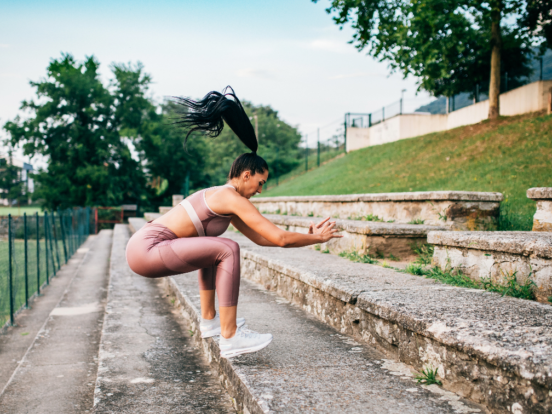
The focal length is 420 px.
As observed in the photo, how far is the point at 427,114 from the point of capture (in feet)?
63.5

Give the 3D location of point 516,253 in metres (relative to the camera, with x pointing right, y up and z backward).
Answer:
(1.34, -0.26, -2.30)

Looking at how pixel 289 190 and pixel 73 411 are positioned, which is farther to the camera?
pixel 289 190

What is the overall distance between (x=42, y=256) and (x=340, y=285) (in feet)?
34.5

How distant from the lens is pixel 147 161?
35.9 m

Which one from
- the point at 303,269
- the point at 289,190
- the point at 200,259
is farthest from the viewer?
the point at 289,190

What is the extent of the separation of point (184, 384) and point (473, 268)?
190cm

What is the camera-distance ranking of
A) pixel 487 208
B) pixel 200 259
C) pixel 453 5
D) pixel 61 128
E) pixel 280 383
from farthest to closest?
pixel 61 128
pixel 453 5
pixel 487 208
pixel 200 259
pixel 280 383

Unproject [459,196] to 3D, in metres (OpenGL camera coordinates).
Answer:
(1.72, 0.09, -3.89)

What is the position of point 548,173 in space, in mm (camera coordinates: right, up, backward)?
(4091, 495, -6191)

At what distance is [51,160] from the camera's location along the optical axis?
3135 centimetres

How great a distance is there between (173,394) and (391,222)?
11.1 ft

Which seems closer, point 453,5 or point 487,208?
point 487,208

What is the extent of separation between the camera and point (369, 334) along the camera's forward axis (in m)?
2.21

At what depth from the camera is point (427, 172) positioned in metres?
10.1

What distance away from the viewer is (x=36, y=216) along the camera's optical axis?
8192mm

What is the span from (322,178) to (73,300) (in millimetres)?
11702

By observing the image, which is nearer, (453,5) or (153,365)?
(153,365)

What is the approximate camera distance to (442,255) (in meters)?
2.97

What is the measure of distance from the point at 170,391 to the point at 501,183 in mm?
6165

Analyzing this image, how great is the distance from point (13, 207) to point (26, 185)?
12.9 m

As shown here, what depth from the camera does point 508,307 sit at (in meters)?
1.95

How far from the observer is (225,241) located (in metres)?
2.15
